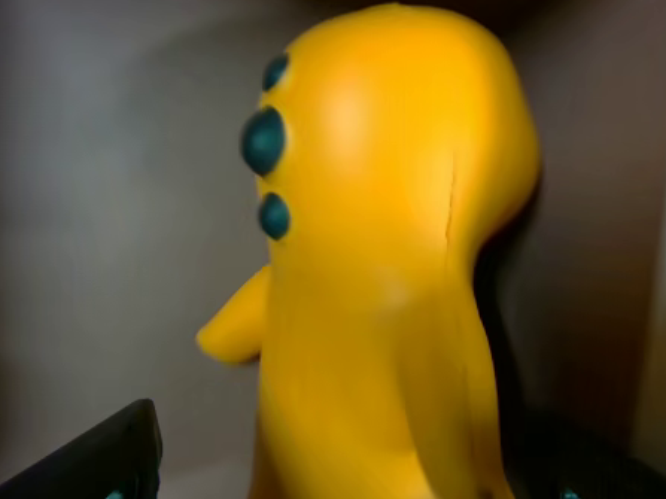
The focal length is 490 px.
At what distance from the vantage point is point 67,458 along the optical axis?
69 millimetres

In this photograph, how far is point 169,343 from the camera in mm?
153

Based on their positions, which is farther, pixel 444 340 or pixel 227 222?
pixel 227 222

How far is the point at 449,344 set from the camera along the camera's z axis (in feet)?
0.254

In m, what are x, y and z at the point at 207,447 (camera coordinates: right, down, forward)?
(-0.040, 0.063, 0.156)

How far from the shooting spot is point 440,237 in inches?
3.12

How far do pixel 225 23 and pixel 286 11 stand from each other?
0.74 inches

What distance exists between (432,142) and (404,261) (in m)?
0.021

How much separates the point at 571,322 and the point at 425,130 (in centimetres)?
4.9

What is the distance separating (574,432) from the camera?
3.01 inches

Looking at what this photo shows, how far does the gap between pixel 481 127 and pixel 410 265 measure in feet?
0.090

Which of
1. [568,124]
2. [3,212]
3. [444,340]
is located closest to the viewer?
[444,340]

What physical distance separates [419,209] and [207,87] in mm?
95

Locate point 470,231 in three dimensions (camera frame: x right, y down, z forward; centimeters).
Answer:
(2.4, -0.3, 8.2)

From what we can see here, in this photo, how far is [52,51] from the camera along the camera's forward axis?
5.54 inches

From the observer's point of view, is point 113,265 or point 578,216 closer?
point 578,216

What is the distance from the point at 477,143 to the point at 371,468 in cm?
5.7

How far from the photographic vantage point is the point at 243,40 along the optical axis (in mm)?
147

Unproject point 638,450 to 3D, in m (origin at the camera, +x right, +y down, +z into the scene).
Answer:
(0.050, 0.033, 0.077)

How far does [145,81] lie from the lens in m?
0.145

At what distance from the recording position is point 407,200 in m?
0.080

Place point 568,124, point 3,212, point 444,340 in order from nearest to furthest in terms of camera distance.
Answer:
point 444,340
point 568,124
point 3,212

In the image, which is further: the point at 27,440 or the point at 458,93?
the point at 27,440
